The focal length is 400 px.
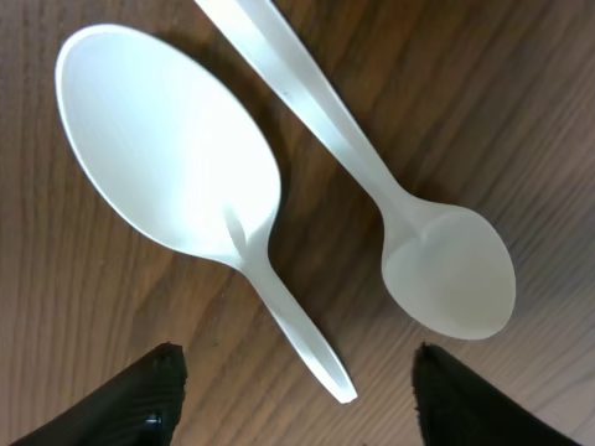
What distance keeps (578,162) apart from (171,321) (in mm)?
139

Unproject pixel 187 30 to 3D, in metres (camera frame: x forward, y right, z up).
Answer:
(0.082, -0.023, 0.040)

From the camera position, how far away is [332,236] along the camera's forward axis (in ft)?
0.402

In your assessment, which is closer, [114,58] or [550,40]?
[114,58]

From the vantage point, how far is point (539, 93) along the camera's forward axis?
0.109 metres

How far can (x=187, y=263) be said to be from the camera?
11.7 centimetres

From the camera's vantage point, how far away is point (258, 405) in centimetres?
16.8

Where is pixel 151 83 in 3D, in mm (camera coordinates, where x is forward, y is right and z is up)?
(83, -30, 29)

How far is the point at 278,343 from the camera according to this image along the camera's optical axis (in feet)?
0.482

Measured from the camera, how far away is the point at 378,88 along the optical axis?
9.8 cm

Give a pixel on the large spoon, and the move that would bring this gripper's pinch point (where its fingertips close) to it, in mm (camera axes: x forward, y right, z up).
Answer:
[169,156], offset (-4, -28, 49)

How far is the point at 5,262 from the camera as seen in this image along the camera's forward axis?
0.341 feet

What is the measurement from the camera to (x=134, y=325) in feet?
0.415

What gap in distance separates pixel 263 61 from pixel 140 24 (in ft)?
0.084

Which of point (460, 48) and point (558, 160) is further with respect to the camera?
point (558, 160)

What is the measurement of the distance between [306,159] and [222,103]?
2.7 centimetres

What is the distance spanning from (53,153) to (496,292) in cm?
13.7

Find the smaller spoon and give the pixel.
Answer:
(449, 284)

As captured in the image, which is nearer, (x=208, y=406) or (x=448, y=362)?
(x=448, y=362)
